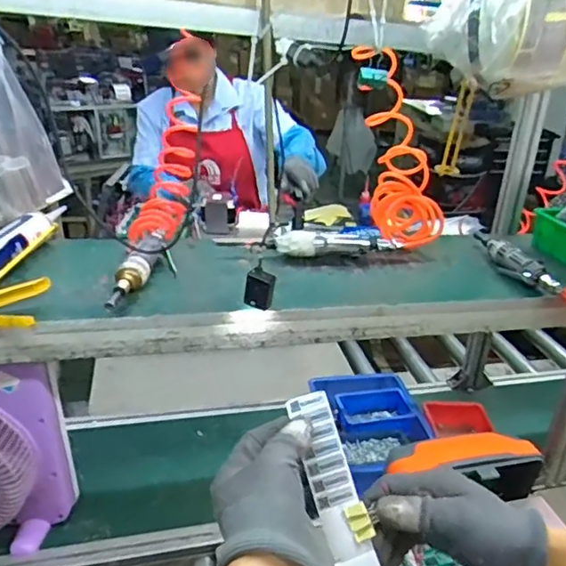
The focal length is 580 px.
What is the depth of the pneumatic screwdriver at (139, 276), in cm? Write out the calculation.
Edge pixels: (154, 233), (110, 310)
Actual span across the line of sight ≈ 12.7 cm
Span in the image = sqrt((154 - 110)^2 + (310 - 233)^2) = 89 px
Distance from the camera = focal length * actual span / span in the image = 580 * 12.7 / 89 = 82.8 cm
